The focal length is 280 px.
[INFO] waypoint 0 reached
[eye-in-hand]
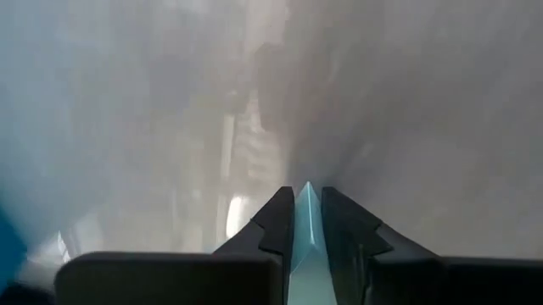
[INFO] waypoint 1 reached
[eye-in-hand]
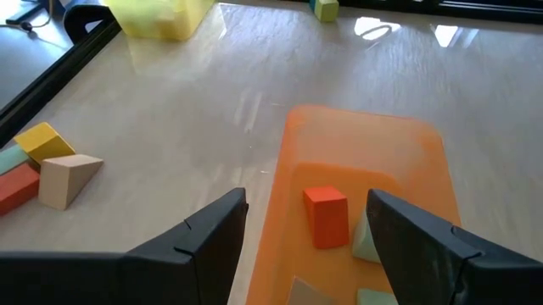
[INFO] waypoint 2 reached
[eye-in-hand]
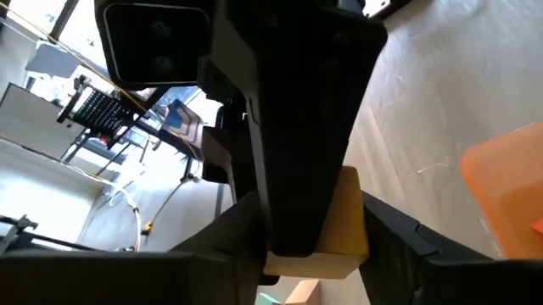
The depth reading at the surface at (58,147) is 3898 millimetres.
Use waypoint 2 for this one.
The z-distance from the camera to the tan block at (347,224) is 82 millimetres.
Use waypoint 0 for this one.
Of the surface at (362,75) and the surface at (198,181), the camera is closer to the surface at (362,75).
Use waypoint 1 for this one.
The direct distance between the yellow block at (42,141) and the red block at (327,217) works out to 273 millimetres.
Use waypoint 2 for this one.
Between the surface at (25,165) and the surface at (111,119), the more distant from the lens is the surface at (25,165).
